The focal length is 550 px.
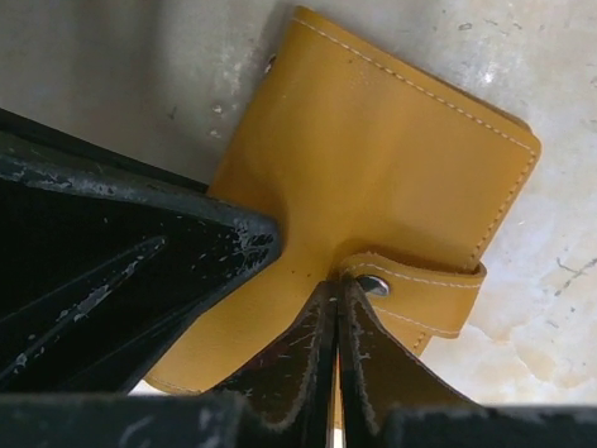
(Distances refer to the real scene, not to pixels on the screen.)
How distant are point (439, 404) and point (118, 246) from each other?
63mm

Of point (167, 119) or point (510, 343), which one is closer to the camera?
point (167, 119)

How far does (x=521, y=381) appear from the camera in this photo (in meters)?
0.18

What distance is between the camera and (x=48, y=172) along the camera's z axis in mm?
84

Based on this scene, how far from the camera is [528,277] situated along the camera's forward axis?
0.17 m

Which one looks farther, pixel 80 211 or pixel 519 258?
pixel 519 258

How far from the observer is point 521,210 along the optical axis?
15.8 cm

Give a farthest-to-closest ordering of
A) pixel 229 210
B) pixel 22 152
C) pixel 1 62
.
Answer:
pixel 1 62 → pixel 229 210 → pixel 22 152

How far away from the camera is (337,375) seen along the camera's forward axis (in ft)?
0.31

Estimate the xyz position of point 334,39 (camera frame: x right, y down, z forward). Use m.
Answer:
(0.009, -0.045, 0.132)

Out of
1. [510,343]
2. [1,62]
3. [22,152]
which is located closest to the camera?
[22,152]

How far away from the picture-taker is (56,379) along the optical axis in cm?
10.4

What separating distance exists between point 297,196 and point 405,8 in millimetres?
56

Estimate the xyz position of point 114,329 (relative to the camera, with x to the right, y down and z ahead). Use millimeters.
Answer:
(-35, 20, 110)

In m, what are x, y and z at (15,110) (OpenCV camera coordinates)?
(-0.073, -0.029, 0.148)

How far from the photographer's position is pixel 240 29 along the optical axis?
14.1 cm

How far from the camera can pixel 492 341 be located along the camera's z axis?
174 millimetres

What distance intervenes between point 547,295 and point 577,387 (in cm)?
4.0

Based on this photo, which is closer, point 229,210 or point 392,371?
point 392,371

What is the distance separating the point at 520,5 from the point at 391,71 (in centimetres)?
4.1

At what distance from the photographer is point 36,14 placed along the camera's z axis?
0.459 feet

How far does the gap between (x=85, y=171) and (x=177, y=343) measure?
78 millimetres
